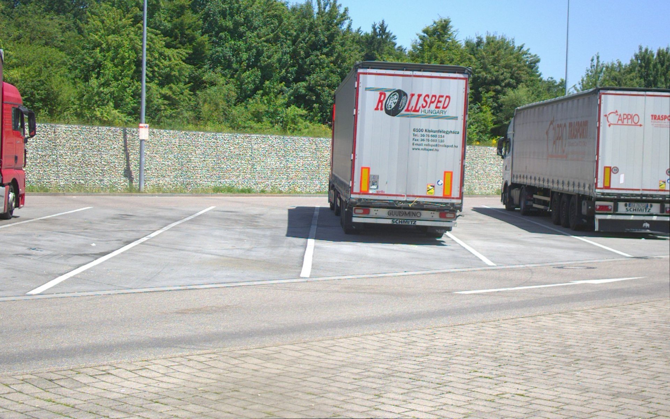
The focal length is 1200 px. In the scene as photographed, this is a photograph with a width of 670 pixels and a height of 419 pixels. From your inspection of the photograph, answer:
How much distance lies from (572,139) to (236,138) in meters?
19.5

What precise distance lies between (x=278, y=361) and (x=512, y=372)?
1.76m

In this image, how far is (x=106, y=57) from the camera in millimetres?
52026

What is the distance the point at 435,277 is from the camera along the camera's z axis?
64.5 ft

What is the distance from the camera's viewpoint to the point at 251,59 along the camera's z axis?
187 ft

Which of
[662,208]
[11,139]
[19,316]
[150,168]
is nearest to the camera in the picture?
[19,316]

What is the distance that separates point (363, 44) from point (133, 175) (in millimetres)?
19383

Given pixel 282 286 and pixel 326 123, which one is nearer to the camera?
pixel 282 286

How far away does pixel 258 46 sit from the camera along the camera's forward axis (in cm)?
5745

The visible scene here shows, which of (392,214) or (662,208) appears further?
(662,208)

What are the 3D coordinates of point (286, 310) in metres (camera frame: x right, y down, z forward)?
(-0.54, 1.22, 13.91)

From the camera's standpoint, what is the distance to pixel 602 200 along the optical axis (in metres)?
33.2

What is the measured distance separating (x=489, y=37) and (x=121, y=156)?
32286 millimetres

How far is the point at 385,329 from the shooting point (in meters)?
12.1

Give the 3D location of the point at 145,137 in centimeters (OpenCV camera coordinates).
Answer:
(-764, -274, 4882)

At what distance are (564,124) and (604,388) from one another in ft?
99.4

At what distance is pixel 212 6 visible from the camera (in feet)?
189

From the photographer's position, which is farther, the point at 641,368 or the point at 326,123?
the point at 326,123

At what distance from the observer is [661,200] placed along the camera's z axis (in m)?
33.6

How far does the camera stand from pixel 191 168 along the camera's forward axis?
5030 centimetres

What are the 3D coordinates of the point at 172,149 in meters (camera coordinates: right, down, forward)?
(-6.65, -2.28, 49.80)

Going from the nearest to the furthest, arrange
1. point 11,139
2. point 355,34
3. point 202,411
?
1. point 202,411
2. point 11,139
3. point 355,34

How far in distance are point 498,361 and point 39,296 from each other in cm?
785
